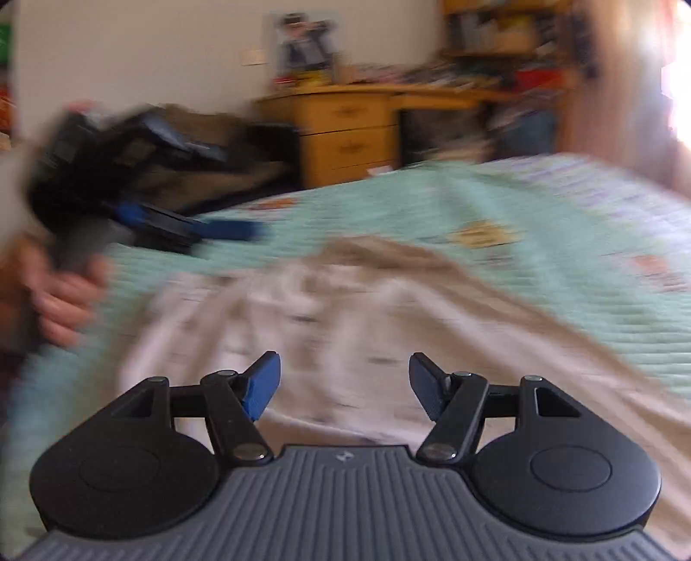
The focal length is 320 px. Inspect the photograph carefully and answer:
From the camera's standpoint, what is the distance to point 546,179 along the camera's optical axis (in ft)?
2.07

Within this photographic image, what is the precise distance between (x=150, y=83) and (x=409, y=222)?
1.47 meters

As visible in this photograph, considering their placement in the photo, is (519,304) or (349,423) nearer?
(349,423)

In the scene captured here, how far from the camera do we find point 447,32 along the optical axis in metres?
1.70

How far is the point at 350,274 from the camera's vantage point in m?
0.30

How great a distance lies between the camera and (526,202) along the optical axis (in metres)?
0.48

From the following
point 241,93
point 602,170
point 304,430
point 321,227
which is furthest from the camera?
point 241,93

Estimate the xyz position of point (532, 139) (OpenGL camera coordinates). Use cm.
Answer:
(113.3, 86.7, -157.7)

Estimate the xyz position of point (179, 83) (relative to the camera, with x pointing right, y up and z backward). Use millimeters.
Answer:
(-789, 942, -1163)

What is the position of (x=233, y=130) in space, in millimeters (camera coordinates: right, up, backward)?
(-469, 631, -1179)

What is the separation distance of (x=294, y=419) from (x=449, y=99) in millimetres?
1674

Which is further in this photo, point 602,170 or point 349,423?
point 602,170

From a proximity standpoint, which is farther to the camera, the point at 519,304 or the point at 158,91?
the point at 158,91

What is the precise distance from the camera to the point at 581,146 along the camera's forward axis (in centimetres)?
145.1

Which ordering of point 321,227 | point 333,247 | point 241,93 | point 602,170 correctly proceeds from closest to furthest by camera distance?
point 333,247 → point 321,227 → point 602,170 → point 241,93

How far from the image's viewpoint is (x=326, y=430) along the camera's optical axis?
0.525 feet

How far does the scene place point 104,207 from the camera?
0.18 m

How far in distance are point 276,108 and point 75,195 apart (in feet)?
4.11

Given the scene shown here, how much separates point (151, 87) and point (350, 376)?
160.1cm

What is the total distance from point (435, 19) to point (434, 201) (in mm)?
2212

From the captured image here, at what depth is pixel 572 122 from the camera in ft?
4.59

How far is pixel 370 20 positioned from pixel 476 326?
6.734 feet

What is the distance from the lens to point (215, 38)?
113.8 cm
